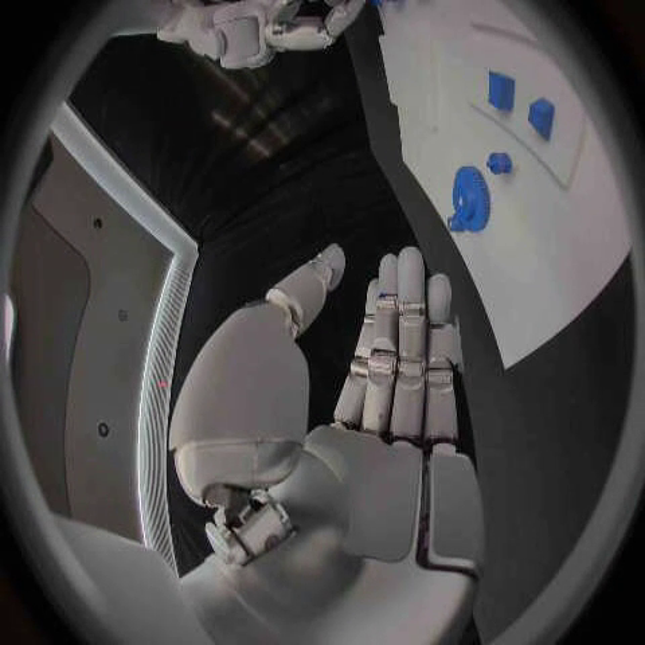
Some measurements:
Of the disc at [469, 198] and point [312, 215], which has the smaller depth?
the disc at [469, 198]
How long would a straight line from point [386, 191] to the disc at [469, 198] be? Round it.
100 centimetres
How far does point [255, 241] lie from the point of view of this shot? Round it.
119 centimetres
Looking at this photo, what's the depth of point [171, 339]? Round it.
116 centimetres
the depth at point [370, 190]? Round it.
101 centimetres
Tell me the distance from the viewpoint to point [390, 200]. Round it.
94 centimetres
i need the depth for point [386, 191]
Round it.
97 centimetres
Give the depth of point [333, 196] relative to the camera. Round it.
108 centimetres
